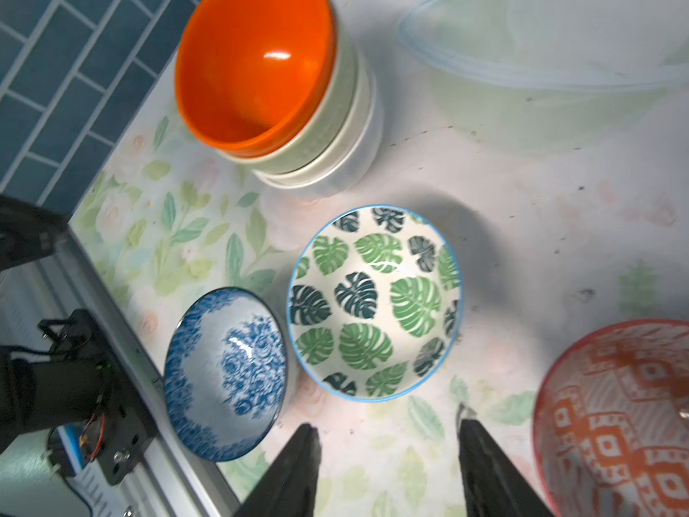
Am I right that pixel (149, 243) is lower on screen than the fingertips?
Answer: no
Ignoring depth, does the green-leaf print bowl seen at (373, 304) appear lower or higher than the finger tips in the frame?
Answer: higher
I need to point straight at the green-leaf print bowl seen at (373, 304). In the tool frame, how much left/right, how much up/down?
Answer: 0.7 cm left and 4.4 cm down
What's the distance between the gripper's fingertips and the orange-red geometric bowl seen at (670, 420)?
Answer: 18.5 cm
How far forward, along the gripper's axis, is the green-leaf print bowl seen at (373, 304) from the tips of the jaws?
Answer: 13.7 cm
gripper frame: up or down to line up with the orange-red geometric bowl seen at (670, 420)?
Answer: down
